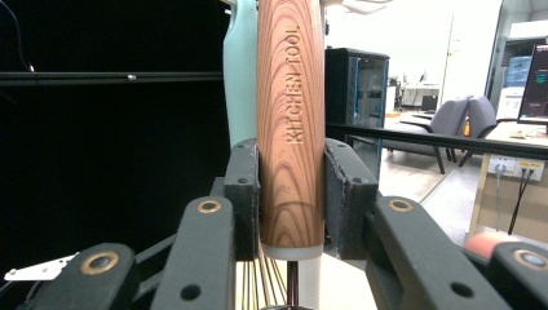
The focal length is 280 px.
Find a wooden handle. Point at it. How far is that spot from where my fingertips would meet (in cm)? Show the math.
Where the fingertips would meet: at (295, 171), depth ≈ 11.2 cm
Wooden handle: at (290, 48), depth ≈ 9.5 cm
Ahead = object depth − fingertip depth = 9.5 − 11.2 = -1.7 cm
Right of the fingertips ≈ -0.3 cm
Down from the fingertips ≈ -4.2 cm
Straight-line distance = √(ahead² + right² + down²) = √((-1.7)² + (-0.3)² + (-4.2)²) = 4.5 cm
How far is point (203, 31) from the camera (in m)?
1.247
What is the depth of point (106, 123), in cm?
102.1
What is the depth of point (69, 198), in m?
0.990
